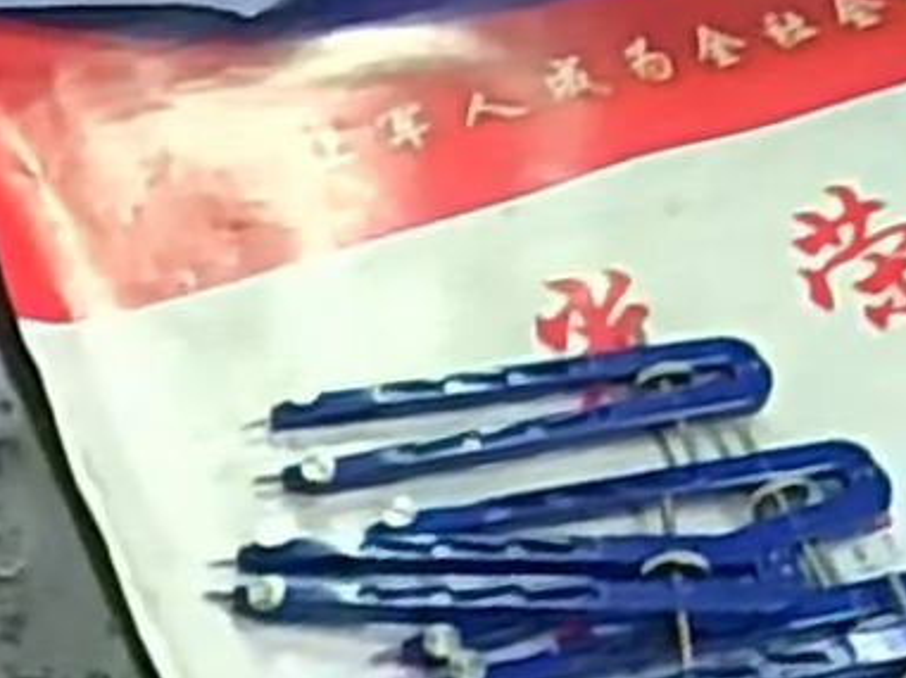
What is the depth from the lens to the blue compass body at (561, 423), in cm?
42.3
